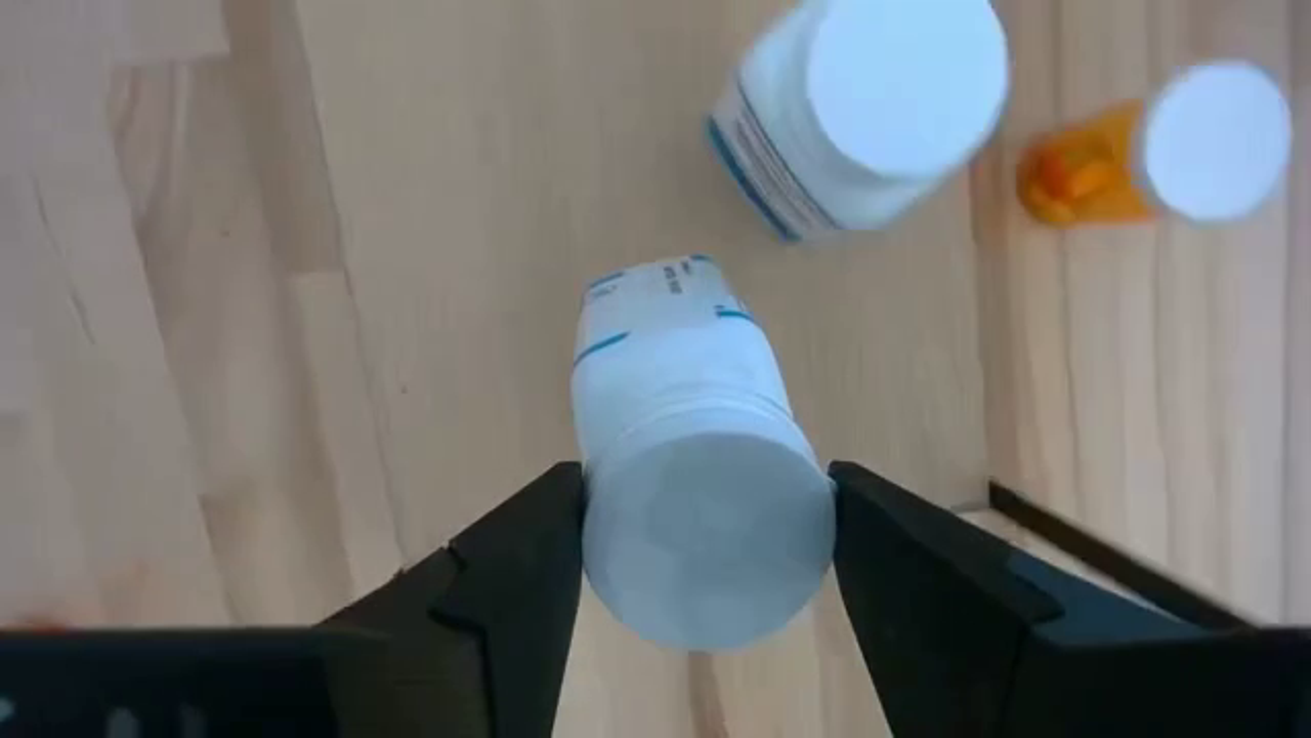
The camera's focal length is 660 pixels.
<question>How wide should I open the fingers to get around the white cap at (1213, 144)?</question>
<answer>4.7 centimetres</answer>
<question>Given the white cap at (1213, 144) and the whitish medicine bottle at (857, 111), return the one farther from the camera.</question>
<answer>the white cap</answer>
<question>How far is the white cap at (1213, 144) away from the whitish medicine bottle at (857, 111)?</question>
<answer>14.7 centimetres</answer>
